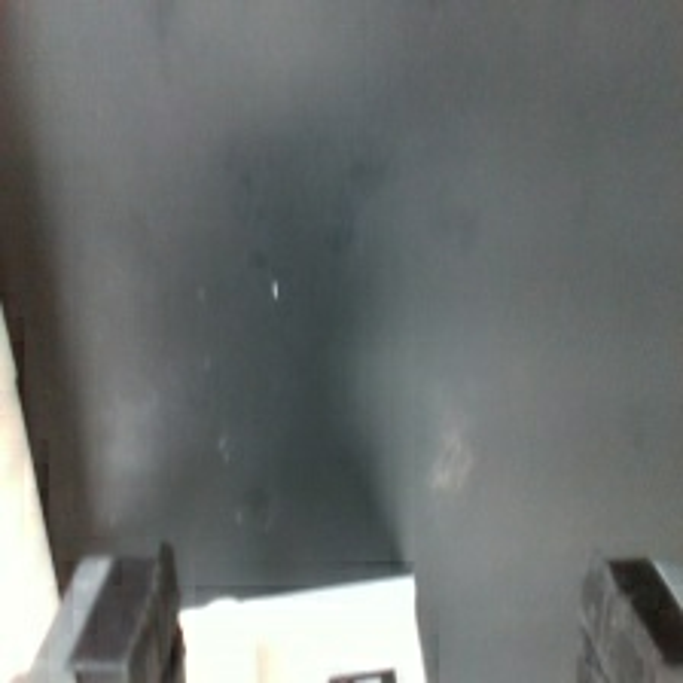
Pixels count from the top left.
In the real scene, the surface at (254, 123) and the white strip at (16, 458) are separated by 85mm, point to point.
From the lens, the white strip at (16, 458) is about 135mm away.
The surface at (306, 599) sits 155mm from the camera.
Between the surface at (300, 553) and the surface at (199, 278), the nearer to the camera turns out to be the surface at (199, 278).
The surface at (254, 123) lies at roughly 124mm from the camera.
